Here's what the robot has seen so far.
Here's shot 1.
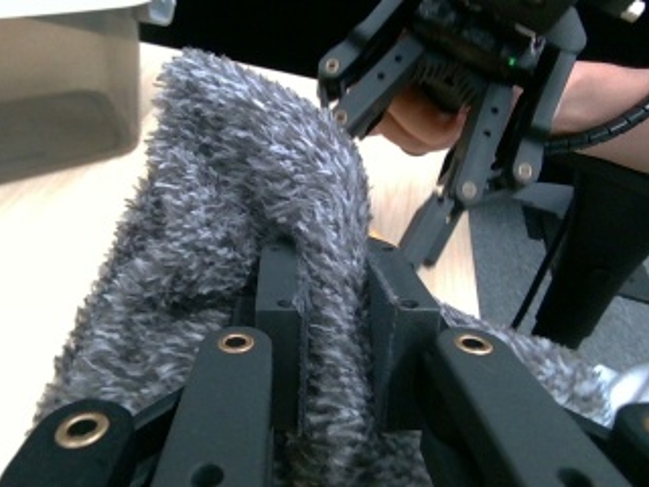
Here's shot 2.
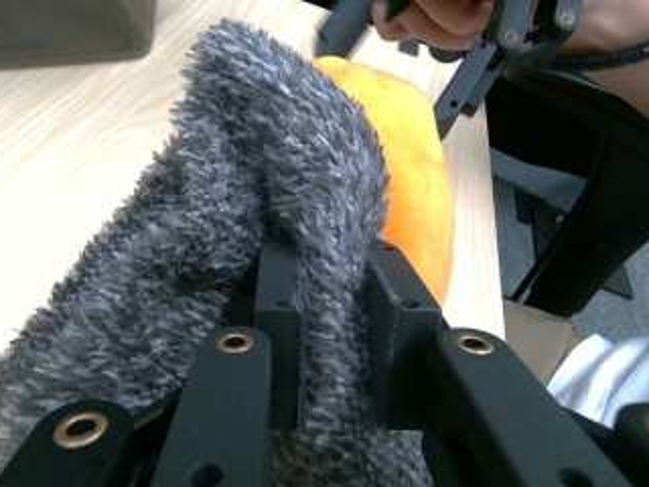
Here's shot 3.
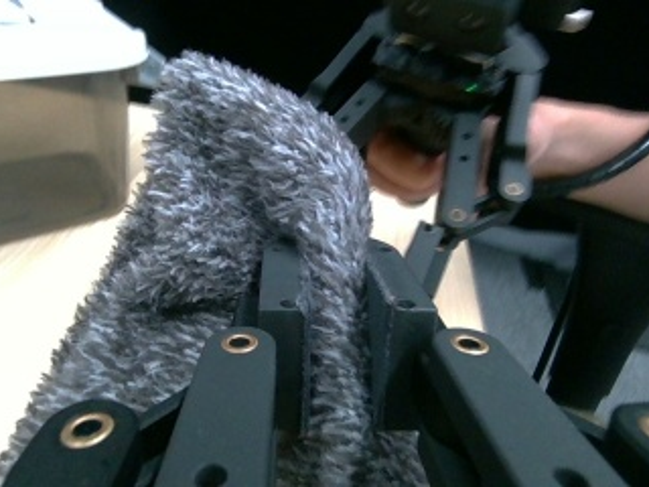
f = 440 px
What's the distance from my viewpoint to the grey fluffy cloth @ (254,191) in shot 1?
approx. 3.5 inches

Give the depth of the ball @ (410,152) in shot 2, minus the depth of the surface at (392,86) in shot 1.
-1.5 inches

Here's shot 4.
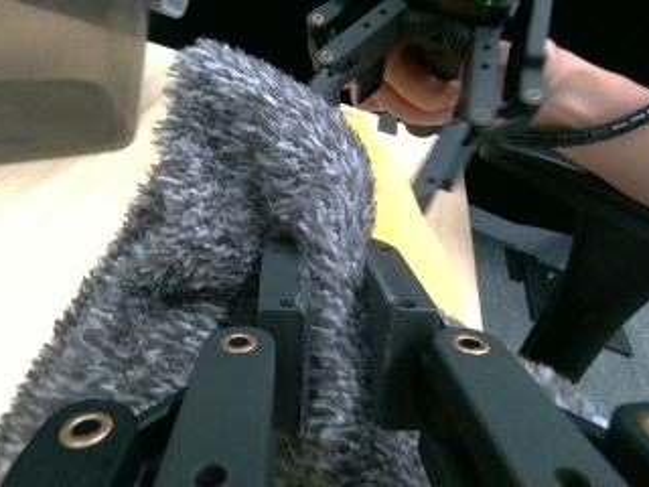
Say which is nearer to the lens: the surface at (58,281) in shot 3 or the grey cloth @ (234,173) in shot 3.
the grey cloth @ (234,173) in shot 3

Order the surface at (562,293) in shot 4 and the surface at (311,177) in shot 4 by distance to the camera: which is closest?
the surface at (311,177) in shot 4

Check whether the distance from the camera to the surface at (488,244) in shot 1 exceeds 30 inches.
yes

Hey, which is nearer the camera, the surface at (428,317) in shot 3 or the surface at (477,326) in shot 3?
the surface at (428,317) in shot 3

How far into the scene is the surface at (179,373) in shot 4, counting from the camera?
approx. 3.4 inches

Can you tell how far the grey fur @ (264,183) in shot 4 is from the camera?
approx. 3.5 inches

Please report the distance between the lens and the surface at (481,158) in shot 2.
approx. 14.3 inches

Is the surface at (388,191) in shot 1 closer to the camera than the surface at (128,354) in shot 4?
no

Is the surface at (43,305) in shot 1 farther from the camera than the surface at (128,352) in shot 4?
yes

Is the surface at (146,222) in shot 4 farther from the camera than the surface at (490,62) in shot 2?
no

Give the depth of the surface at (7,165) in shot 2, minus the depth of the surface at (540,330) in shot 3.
-42.8 inches

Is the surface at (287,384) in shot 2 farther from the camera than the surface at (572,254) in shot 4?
no

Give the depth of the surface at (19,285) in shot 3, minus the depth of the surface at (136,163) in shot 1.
-3.2 inches

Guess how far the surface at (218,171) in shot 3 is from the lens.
approx. 3.5 inches

